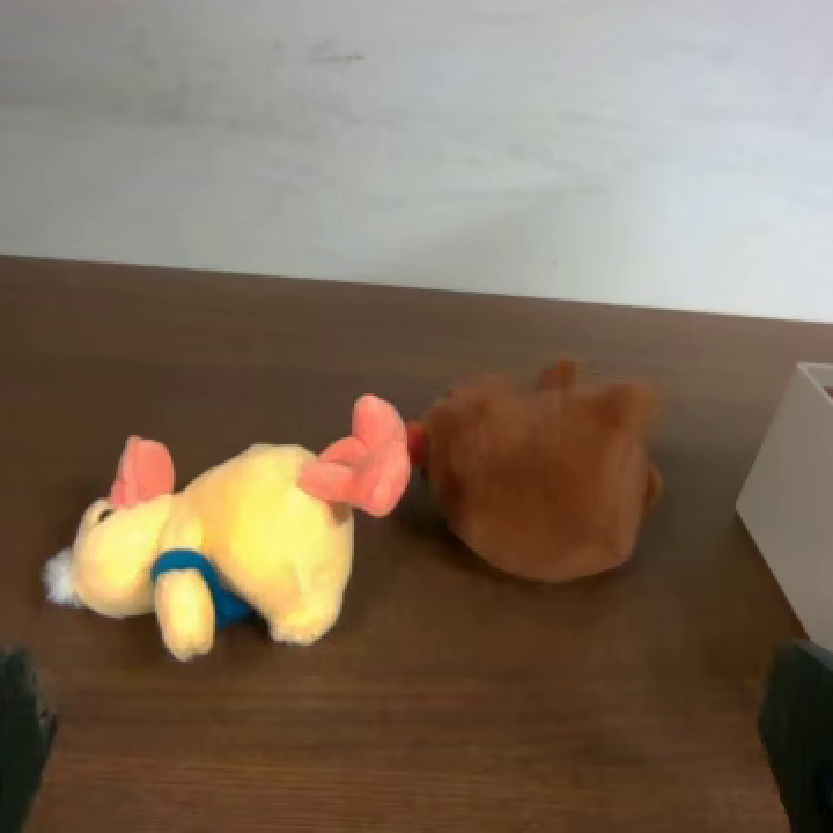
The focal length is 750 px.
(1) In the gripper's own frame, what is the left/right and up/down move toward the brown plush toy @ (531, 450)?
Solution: The gripper should go 5.1 centimeters to the right and 8.4 centimeters down.
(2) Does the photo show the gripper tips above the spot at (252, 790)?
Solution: Yes.
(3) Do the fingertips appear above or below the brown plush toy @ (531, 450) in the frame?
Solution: In the frame, the fingertips are below the brown plush toy @ (531, 450).
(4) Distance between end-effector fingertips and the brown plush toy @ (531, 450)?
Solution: It measures 24.0 centimeters.
